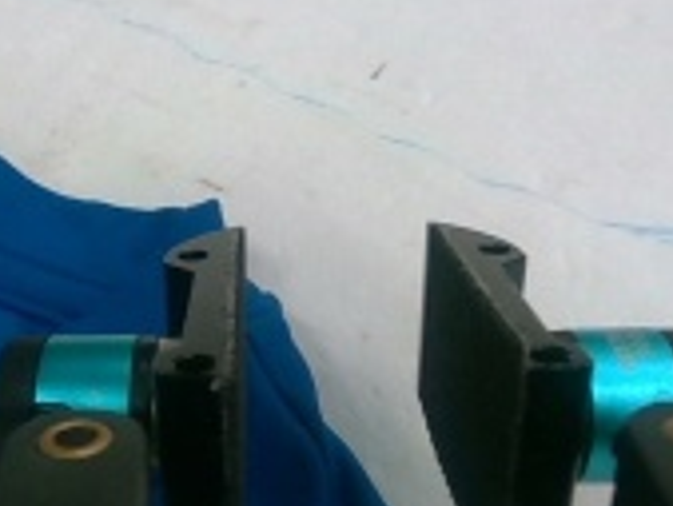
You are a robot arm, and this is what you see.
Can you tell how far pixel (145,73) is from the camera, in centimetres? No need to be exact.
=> 17cm
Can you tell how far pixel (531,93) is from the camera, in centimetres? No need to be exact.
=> 16cm
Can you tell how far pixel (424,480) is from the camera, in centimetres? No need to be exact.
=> 12cm
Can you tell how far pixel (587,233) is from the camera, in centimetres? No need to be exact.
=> 15cm
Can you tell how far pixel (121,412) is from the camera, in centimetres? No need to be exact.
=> 8cm
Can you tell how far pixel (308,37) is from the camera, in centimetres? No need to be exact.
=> 17cm
